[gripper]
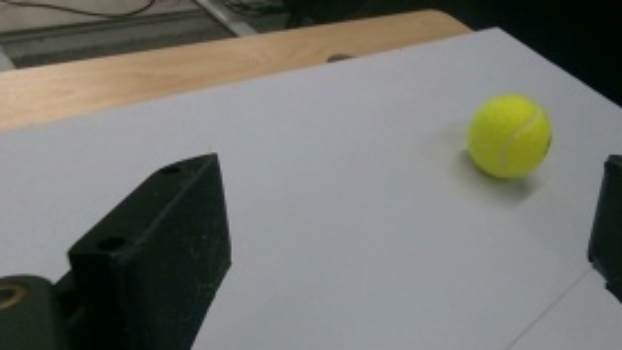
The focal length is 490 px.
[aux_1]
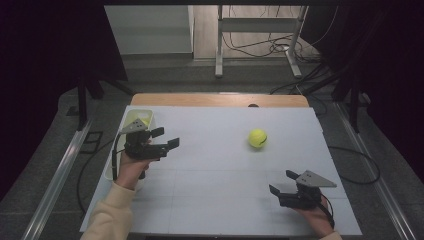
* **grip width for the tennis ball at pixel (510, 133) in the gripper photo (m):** 0.065
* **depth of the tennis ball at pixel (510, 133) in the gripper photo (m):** 0.367
